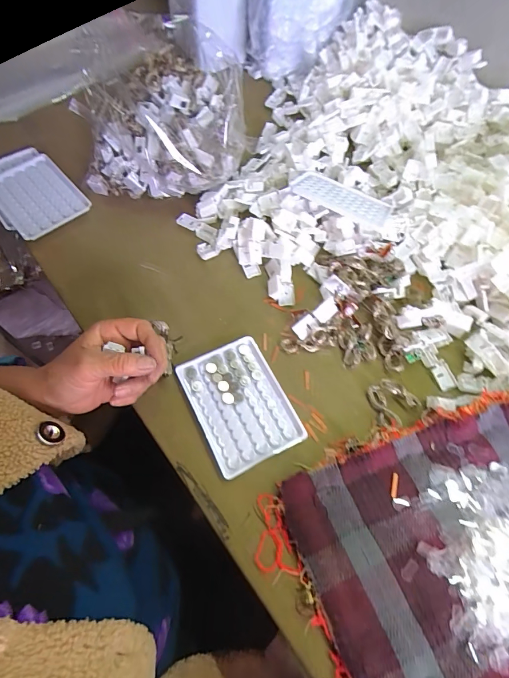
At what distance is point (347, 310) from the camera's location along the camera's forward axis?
431mm

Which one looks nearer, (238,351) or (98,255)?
(238,351)

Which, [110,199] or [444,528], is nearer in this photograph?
[444,528]

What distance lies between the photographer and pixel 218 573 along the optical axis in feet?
1.852

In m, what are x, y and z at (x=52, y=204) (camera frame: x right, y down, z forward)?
(-0.267, -0.178, 0.483)

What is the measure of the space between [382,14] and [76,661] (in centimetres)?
84.8

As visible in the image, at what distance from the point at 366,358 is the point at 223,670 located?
1.285 feet

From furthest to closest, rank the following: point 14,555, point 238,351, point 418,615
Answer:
point 238,351, point 418,615, point 14,555

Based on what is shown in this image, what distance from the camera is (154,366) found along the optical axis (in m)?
0.333

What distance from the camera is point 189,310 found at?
0.448 m

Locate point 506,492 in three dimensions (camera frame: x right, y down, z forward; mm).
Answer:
(238, 145, 344)

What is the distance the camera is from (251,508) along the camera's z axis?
34.6cm

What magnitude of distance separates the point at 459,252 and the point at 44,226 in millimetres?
526

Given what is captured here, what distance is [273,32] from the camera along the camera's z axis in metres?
0.583

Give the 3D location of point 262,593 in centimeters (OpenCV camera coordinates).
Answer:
(0.7, 22.3, 31.8)

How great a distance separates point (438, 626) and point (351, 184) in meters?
0.500

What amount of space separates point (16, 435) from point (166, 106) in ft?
1.360

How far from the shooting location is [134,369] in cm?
32.6

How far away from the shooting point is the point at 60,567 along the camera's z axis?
26.2 centimetres

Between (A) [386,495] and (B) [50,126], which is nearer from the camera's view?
(A) [386,495]

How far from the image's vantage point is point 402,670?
0.286 meters

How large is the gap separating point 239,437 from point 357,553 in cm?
14.8

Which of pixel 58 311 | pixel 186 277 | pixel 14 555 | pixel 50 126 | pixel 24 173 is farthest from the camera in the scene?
pixel 58 311
